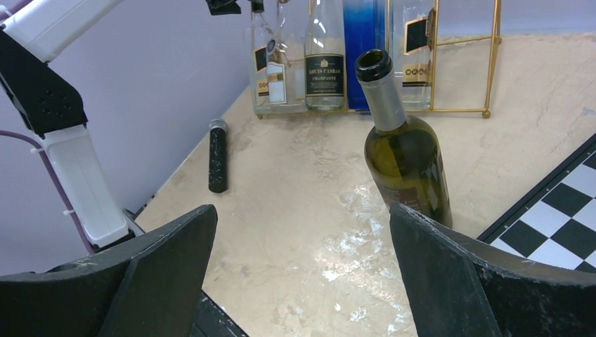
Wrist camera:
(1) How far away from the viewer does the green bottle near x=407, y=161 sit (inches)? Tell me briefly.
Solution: In camera coordinates, the green bottle near x=407, y=161 has a depth of 11.4 inches.
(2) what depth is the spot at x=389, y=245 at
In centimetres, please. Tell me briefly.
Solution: The z-distance from the camera to the spot at x=389, y=245 is 44.6 centimetres.
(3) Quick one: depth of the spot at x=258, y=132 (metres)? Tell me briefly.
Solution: The depth of the spot at x=258, y=132 is 0.753 metres.
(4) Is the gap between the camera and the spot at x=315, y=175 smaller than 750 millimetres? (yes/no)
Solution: yes
